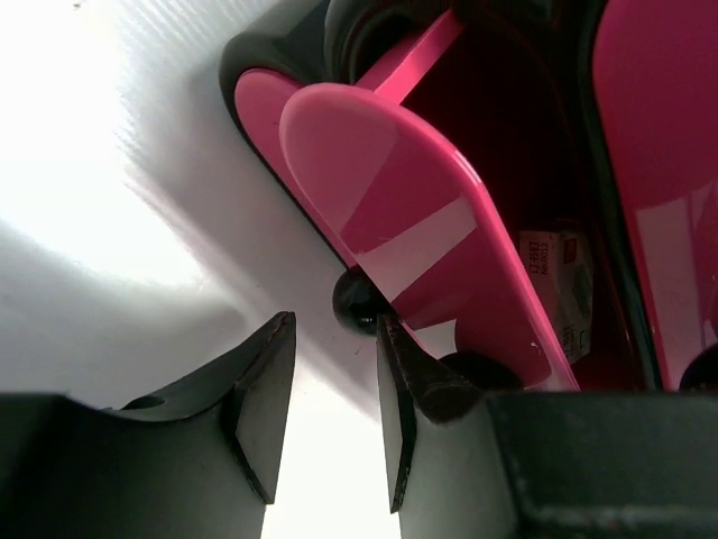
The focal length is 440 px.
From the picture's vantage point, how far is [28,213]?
0.426ft

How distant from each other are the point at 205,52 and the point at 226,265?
0.08 meters

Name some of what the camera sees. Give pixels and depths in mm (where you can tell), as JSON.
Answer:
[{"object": "small white block", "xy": [558, 275]}, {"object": "round black knob", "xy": [361, 303], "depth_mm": 156}]

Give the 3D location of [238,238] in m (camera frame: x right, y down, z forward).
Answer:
(-0.044, -0.014, 0.174)

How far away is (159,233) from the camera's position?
154mm

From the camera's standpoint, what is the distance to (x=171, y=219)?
15.6 centimetres

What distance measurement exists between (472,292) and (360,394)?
14.0 centimetres

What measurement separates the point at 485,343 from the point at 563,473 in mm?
89

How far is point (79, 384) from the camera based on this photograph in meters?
0.14

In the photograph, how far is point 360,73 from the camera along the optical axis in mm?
103

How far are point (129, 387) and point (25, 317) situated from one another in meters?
0.04

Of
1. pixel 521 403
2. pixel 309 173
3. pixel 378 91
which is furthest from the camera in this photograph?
pixel 309 173

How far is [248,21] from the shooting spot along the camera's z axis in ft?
0.54

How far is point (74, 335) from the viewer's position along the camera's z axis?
0.14 m

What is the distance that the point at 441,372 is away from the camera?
0.304 feet

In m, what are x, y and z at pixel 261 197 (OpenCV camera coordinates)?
(-0.036, -0.031, 0.178)

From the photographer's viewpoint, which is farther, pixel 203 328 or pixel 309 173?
pixel 203 328

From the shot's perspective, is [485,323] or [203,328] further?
[203,328]
